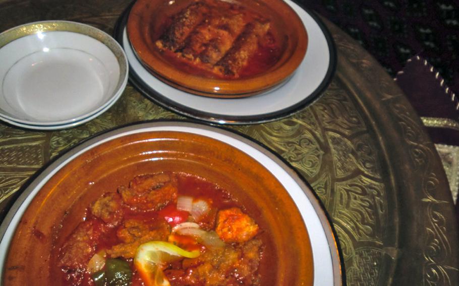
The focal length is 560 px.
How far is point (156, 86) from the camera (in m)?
0.543
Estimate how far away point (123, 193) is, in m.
0.482
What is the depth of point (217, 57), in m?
0.575
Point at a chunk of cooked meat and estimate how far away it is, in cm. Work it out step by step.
Position in the image: (213, 38)
Endpoints: (187, 58), (243, 16)
Apparent size = √((243 − 187)² + (58 − 16)²) = 70 px
Physical size ≈ 7.4 cm
Depth = focal length × physical size ÷ apparent size = 560 × 7.4 ÷ 70 = 59.2 cm
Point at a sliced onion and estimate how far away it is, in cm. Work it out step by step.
Position in the image: (203, 236)
Endpoints: (178, 229), (224, 244)
Apparent size = √((224 − 178)² + (244 − 229)²) = 48 px
Physical size ≈ 4.1 cm
Depth = focal length × physical size ÷ apparent size = 560 × 4.1 ÷ 48 = 47.8 cm
